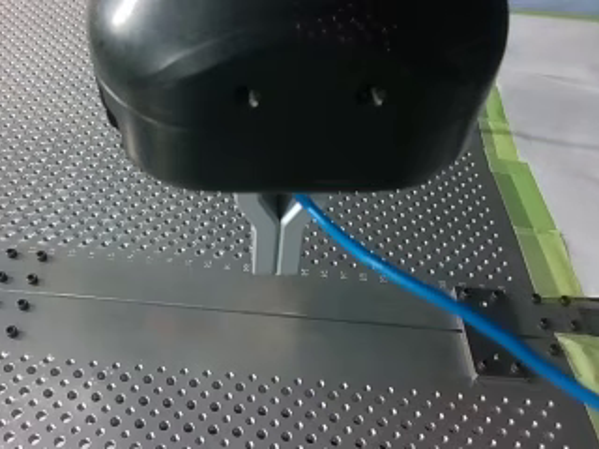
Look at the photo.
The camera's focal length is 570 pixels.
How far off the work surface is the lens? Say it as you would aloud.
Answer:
Forty-five centimetres.
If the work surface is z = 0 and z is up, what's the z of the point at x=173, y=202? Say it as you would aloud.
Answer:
Zero centimetres.
